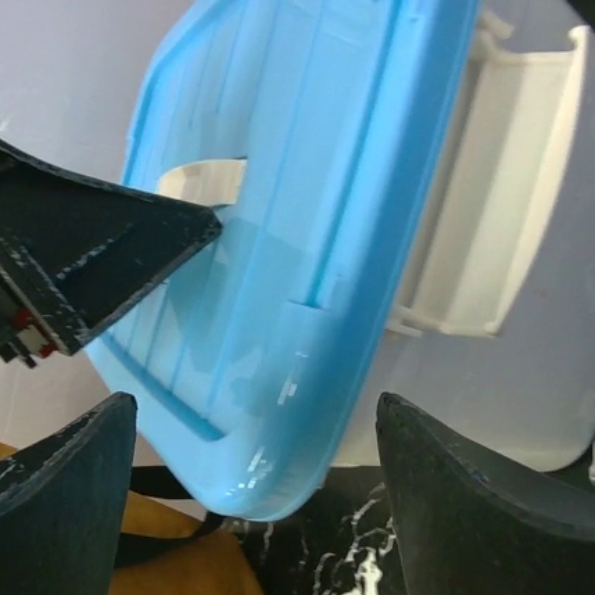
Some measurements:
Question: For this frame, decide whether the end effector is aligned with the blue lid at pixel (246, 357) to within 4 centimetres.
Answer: yes

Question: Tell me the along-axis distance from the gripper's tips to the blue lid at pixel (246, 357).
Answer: 1.3 inches

